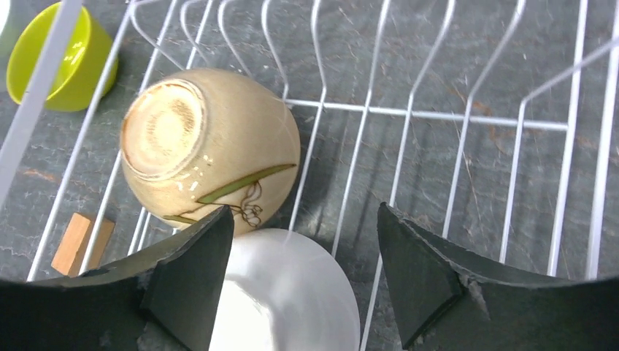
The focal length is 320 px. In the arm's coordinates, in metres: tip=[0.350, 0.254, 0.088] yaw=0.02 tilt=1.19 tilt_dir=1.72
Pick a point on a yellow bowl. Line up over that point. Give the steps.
Yellow bowl: pixel (71, 91)
Going straight down, the gripper lands at: (341, 229)
Error right in the picture ≈ -0.240 m
Error up in the picture ≈ 0.132 m
Picture right, in the arm's axes = (cos(yaw), sin(yaw)) = (cos(0.02), sin(0.02)) = (1.000, 0.020)
Picture up, in the arm's axes = (-sin(yaw), cos(yaw)) = (-0.020, 1.000)
Move = error right × picture right + error up × picture up = -0.240 × (1.000, 0.020) + 0.132 × (-0.020, 1.000) = (-0.243, 0.127) m
New position = tip + move = (0.350, 0.254) + (-0.243, 0.127) = (0.107, 0.381) m
Distance to move = √((-0.243)² + 0.127²) = 0.274 m
Lined up before the move (within 0.02 m)? 0.274 ≥ 0.02, so no
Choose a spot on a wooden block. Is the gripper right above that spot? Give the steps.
Wooden block: pixel (76, 237)
Going straight down, the gripper lands at: (341, 229)
Error right in the picture ≈ -0.229 m
Error up in the picture ≈ 0.001 m
Picture right, in the arm's axes = (cos(yaw), sin(yaw)) = (cos(0.02), sin(0.02)) = (1.000, 0.020)
Picture up, in the arm's axes = (-sin(yaw), cos(yaw)) = (-0.020, 1.000)
Move = error right × picture right + error up × picture up = -0.229 × (1.000, 0.020) + 0.001 × (-0.020, 1.000) = (-0.229, -0.004) m
New position = tip + move = (0.350, 0.254) + (-0.229, -0.004) = (0.121, 0.250) m
Distance to move = √((-0.229)² + (-0.004)²) = 0.229 m
Lined up (within 0.02 m)? 0.229 ≥ 0.02, so no
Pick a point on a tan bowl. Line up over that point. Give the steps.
Tan bowl: pixel (212, 145)
Going straight down, the gripper lands at: (341, 229)
Error right in the picture ≈ -0.048 m
Error up in the picture ≈ 0.036 m
Picture right, in the arm's axes = (cos(yaw), sin(yaw)) = (cos(0.02), sin(0.02)) = (1.000, 0.020)
Picture up, in the arm's axes = (-sin(yaw), cos(yaw)) = (-0.020, 1.000)
Move = error right × picture right + error up × picture up = -0.048 × (1.000, 0.020) + 0.036 × (-0.020, 1.000) = (-0.049, 0.035) m
New position = tip + move = (0.350, 0.254) + (-0.049, 0.035) = (0.301, 0.289) m
Distance to move = √((-0.049)² + 0.035²) = 0.060 m
Lined up before the move (within 0.02 m)? 0.060 ≥ 0.02, so no
